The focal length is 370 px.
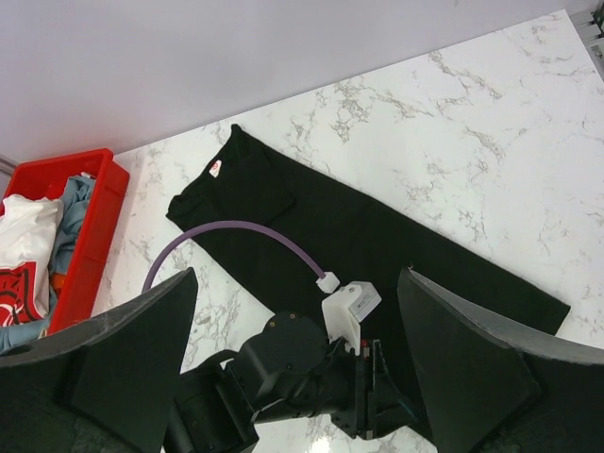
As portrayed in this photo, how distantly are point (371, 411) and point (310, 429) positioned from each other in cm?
13.9

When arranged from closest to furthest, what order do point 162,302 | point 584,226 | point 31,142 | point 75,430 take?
point 75,430, point 162,302, point 584,226, point 31,142

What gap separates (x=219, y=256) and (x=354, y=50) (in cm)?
41.5

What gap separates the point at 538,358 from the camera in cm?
6.3

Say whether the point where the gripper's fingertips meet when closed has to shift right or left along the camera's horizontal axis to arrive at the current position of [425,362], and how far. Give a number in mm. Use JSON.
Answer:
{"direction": "right", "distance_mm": 42}

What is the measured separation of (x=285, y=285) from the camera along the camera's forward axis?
55.9 cm

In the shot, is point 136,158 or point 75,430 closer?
point 75,430

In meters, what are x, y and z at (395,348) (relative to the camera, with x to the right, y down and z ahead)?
(0.123, 0.156, 0.472)

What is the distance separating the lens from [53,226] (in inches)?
26.93

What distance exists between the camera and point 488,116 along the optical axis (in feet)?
1.790

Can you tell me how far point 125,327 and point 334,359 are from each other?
0.314m

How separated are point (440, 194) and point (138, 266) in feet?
1.776

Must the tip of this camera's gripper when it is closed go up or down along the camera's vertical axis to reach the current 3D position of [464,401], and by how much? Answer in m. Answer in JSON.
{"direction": "down", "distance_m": 0.022}

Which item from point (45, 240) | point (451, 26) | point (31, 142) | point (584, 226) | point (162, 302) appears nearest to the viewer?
point (162, 302)

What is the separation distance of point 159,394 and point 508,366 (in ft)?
0.310

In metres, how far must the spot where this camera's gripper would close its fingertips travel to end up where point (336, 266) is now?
0.397

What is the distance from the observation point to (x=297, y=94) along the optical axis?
70.3 cm

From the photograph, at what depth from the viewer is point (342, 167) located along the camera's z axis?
1.984ft

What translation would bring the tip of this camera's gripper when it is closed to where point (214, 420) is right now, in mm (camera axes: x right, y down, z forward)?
(-68, 138, 152)

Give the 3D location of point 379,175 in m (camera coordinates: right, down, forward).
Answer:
(0.124, -0.081, 0.575)

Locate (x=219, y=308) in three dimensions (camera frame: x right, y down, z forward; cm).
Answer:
(-12.9, 12.9, 59.0)

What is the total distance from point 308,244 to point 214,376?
10.87 inches

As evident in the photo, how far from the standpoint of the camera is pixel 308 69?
2.140 ft

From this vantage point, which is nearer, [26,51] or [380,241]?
[380,241]

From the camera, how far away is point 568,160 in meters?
0.482

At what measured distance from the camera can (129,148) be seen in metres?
0.825

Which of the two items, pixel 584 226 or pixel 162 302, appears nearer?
pixel 162 302
